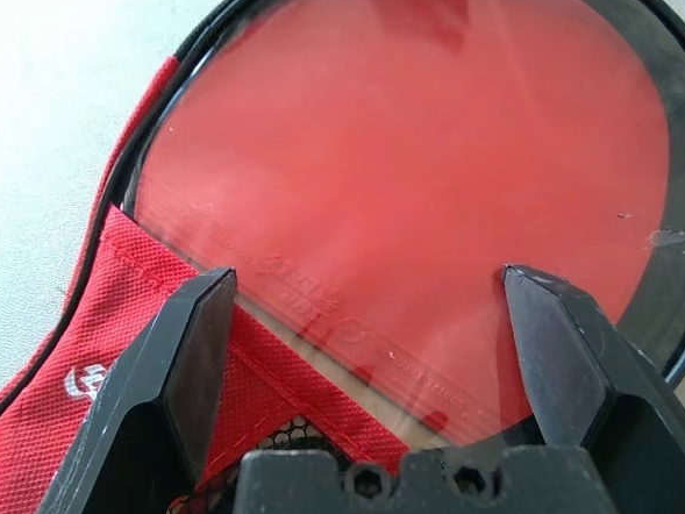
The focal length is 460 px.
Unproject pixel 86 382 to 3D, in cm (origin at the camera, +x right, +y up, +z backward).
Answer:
(-6.5, -3.2, -11.5)

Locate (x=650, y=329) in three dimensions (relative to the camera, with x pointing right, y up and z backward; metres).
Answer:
(0.085, -0.020, -0.127)

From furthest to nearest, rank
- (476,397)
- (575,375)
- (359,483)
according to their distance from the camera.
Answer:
(476,397) > (575,375) > (359,483)

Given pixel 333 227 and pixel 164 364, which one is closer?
pixel 164 364

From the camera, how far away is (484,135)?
0.461 feet

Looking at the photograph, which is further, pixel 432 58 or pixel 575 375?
pixel 432 58

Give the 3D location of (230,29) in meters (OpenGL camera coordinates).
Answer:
(-0.038, 0.077, -0.154)

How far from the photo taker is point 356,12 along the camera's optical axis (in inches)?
6.08

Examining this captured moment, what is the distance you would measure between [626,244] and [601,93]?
5.0 centimetres

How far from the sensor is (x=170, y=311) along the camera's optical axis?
95 mm

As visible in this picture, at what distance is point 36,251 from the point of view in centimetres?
13.8

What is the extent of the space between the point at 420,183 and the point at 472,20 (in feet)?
0.204

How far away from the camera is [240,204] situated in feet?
0.444

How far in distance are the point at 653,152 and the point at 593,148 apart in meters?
0.018

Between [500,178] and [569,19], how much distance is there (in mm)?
64

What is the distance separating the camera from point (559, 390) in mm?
92

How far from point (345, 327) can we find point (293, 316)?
15 millimetres

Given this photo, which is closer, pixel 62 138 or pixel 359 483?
pixel 359 483

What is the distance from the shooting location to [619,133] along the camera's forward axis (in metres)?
0.141

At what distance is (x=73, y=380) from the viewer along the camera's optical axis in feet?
0.377

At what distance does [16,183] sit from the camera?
0.146 metres

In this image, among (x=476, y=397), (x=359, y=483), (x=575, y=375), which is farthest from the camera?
(x=476, y=397)

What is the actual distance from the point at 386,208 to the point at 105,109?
101 millimetres
